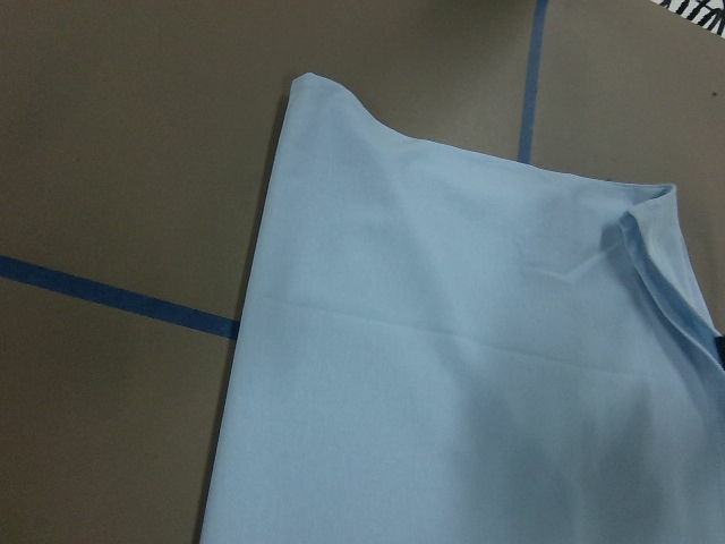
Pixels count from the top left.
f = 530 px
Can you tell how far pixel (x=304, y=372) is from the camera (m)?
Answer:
About 0.274 m
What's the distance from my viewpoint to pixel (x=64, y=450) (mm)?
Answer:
About 234 mm
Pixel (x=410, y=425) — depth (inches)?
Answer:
About 11.2 in
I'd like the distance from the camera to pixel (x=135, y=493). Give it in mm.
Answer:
About 237 mm
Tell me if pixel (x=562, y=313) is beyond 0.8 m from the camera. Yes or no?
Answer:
No
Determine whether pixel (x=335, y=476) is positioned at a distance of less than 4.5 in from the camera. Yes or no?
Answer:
No
